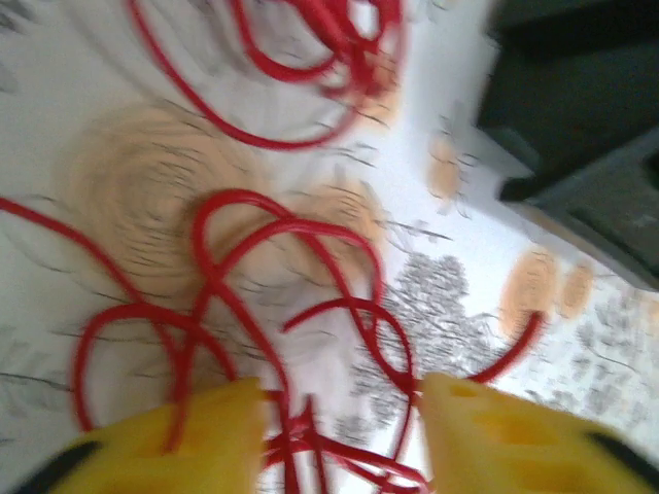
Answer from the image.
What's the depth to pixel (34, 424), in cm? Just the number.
7.5

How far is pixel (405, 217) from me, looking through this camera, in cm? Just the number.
11.8

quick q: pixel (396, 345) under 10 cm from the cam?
no

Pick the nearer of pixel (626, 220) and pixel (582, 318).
pixel (626, 220)

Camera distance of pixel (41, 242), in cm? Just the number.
6.9

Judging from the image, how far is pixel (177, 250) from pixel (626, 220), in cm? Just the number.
12.3

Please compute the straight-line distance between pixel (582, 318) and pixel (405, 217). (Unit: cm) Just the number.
14.4

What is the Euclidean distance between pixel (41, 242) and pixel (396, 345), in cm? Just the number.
9.7

